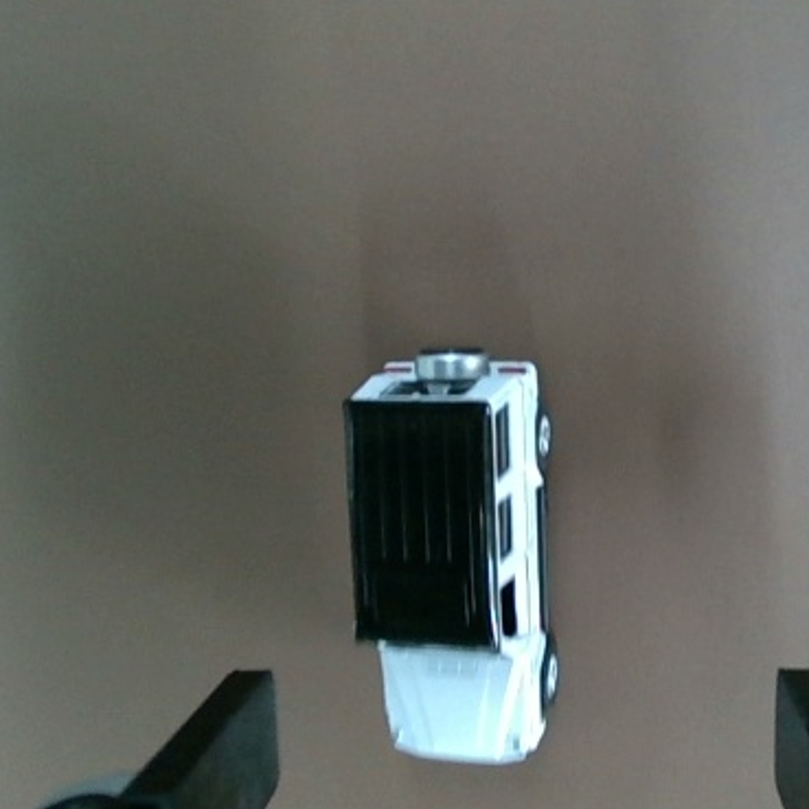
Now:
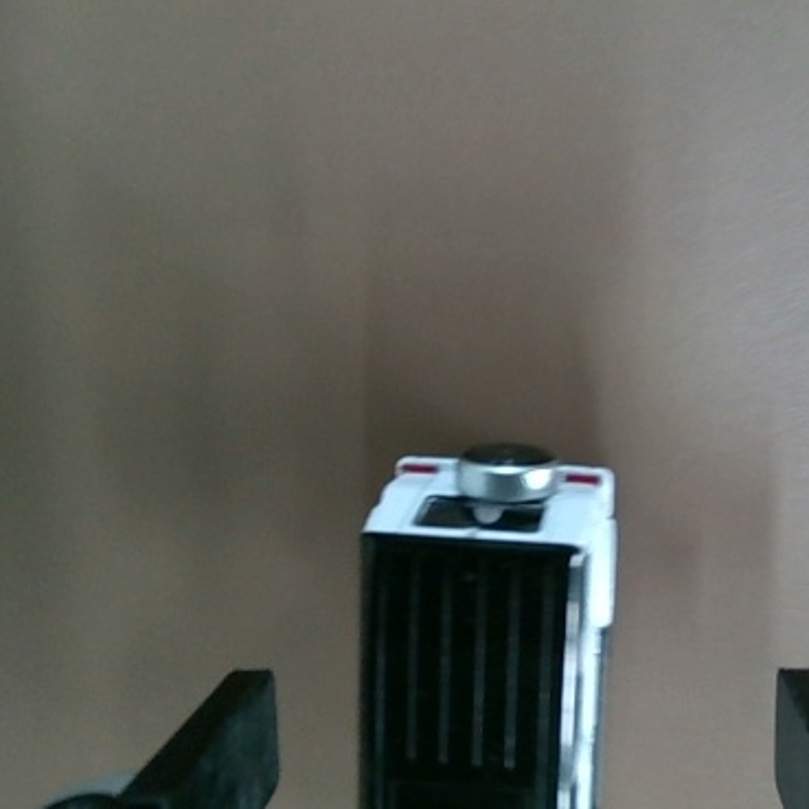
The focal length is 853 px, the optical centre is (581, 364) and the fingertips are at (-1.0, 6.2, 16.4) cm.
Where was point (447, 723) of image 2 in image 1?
[407, 531]
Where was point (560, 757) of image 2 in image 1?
[487, 557]
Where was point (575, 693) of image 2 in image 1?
[502, 515]
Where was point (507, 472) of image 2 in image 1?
[450, 359]
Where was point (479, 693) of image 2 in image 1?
[426, 508]
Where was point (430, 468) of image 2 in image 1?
[408, 368]
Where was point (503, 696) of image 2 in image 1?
[443, 509]
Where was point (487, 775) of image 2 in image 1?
[435, 567]
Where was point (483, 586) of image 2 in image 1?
[424, 432]
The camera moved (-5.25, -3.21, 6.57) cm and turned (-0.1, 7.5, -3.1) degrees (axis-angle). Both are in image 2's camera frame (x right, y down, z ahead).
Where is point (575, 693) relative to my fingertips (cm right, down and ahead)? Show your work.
Same point in image 1: (502, 515)
Lens distortion: small
With the camera's turn undone = (502, 515) rotated by (0.1, -7.5, 3.1) degrees = (379, 509)
Disparity in x = 379 - 575 = -196 px
Pixels from centre = 379 - 581 = -202 px
Depth = (focal length * move right - pixels from centre * move ahead) / disparity = (853 * (-5.25) - (-202) * 6.57) / (-196) = (-4478.25 - (-1327.14)) / (-196) = -3151.11 / (-196) = 16.1 cm
Right of the camera = (x - centre x) * depth / focal length = (575 - 581) * 16.1 / 853 = -0.1 cm
Down from the camera = (y - centre y) * depth / focal length = (693 - 364) * 16.1 / 853 = 6.2 cm
From the fingertips = (right, down, depth) - fingertips = (-0.1, 6.2, 16.1) - (-1.0, 6.2, 16.4) = (0.9, 0.0, -0.3) cm
Would closing now pinch that exact spot? yes
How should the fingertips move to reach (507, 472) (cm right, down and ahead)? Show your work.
Same point in image 1: (450, 359)
Lens distortion: small
With the camera's turn undone = (450, 359) rotated by (0.1, -7.5, 3.1) degrees = (333, 347)
Disparity in x = 333 - 507 = -174 px
Pixels from centre = 333 - 581 = -248 px
Depth = (focal length * move right - pixels from centre * move ahead) / disparity = (853 * (-5.25) - (-248) * 6.57) / (-174) = (-4478.25 - (-1629.36)) / (-174) = -2848.89 / (-174) = 16.4 cm
Right of the camera = (x - centre x) * depth / focal length = (507 - 581) * 16.4 / 853 = -1.4 cm
Down from the camera = (y - centre y) * depth / focal length = (472 - 364) * 16.4 / 853 = 2.1 cm
From the fingertips = (right, down, depth) - fingertips = (-1.4, 2.1, 16.4) - (-1.0, 6.2, 16.4) = (-0.4, -4.1, 0.0) cm
Would closing now pinch that exact spot? no
